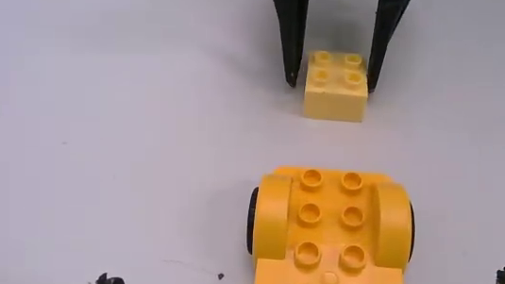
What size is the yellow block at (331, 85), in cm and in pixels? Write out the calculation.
True size ≈ 3.2 cm
Opposite edges: (306, 83), (366, 88)
Apparent size = √((366 − 306)² + (88 − 83)²) = 60 px
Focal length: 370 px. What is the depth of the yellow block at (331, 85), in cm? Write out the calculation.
Depth = focal length × true size ÷ apparent size = 370 × 3.2 ÷ 60 = 19.7 cm
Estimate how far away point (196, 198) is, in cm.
16.7
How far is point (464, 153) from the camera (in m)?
0.19
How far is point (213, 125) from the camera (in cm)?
19.6
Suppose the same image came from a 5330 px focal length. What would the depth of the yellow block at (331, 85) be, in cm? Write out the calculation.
Depth = focal length × true size ÷ apparent size = 5330 × 3.2 ÷ 60 = 284.3 cm
